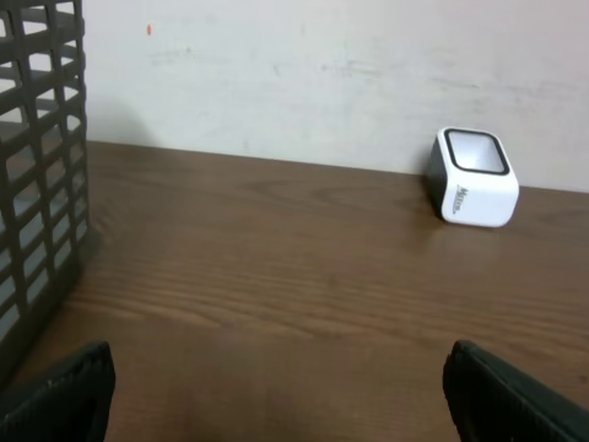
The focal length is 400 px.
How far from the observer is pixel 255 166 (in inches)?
22.79

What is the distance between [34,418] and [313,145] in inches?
22.08

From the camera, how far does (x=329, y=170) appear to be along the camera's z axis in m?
0.600

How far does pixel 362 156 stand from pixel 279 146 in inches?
5.02

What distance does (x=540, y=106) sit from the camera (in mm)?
571

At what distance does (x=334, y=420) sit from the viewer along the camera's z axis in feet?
0.860

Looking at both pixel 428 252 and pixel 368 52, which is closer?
pixel 428 252

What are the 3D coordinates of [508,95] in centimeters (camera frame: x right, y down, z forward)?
(29.7, -17.5, 56.3)

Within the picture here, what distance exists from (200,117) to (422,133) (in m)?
0.327

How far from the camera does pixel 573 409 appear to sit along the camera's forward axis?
0.065 m

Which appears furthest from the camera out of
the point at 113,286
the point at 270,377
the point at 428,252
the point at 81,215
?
the point at 428,252

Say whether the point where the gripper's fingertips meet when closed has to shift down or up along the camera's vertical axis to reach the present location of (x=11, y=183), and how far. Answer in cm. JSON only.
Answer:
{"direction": "up", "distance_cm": 5.4}

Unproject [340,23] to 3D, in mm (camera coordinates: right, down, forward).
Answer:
(59, -255, 518)

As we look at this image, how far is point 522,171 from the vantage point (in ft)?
2.041

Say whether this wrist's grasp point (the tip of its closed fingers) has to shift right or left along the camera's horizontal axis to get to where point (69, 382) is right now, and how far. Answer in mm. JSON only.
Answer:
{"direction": "left", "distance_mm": 40}

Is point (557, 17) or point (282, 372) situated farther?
point (557, 17)

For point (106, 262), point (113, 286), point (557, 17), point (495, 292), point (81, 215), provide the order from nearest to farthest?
point (81, 215), point (113, 286), point (106, 262), point (495, 292), point (557, 17)

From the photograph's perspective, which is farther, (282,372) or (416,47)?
(416,47)

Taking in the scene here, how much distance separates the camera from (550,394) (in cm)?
6.9

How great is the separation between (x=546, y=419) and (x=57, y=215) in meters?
0.290

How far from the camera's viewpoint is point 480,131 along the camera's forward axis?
0.545 metres

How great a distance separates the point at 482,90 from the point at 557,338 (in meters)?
0.353

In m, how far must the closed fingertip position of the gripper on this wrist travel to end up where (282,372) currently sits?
0.207

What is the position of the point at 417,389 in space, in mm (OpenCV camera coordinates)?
(89, 122, 291)

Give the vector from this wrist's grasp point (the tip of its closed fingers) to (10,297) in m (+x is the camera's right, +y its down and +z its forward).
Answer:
(-0.165, 0.012, 0.135)

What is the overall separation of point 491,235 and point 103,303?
433mm

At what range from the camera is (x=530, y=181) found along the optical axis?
630mm
